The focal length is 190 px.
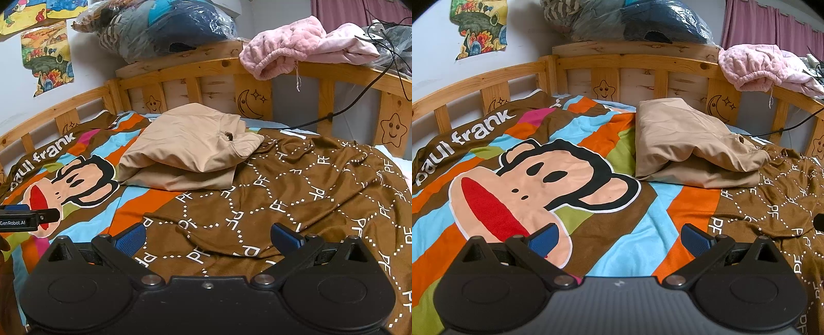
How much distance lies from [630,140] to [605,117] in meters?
0.155

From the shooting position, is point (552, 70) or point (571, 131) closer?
point (571, 131)

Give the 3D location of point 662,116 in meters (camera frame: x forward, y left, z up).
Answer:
(0.398, -0.092, 0.135)

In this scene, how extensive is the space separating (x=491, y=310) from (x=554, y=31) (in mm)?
1002

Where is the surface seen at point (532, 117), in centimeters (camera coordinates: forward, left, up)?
(47.8, 24.8, 16.9)

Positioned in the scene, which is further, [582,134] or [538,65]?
[538,65]

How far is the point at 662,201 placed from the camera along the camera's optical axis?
0.952 ft

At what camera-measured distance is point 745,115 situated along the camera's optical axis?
20.21 inches

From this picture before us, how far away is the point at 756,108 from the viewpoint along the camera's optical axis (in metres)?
0.480

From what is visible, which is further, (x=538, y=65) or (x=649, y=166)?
(x=538, y=65)

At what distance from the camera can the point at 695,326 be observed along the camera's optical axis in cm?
3.6

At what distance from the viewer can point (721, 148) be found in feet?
0.954

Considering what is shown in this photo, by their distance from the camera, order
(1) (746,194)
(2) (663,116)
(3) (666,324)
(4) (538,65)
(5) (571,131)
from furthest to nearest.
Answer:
(4) (538,65)
(5) (571,131)
(2) (663,116)
(1) (746,194)
(3) (666,324)

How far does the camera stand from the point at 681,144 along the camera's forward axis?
0.295 metres

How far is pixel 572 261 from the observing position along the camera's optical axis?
0.655 ft

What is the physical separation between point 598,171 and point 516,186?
15.9 cm

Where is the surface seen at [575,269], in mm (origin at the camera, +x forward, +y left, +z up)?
(192, 50, -102)

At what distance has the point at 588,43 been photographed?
0.616 m

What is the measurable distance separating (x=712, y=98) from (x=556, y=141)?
0.496m

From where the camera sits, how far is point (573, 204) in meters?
0.280

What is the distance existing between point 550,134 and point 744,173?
44.9 centimetres

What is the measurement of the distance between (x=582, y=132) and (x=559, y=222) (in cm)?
28.1

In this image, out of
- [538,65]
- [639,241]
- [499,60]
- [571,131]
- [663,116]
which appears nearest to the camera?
[639,241]
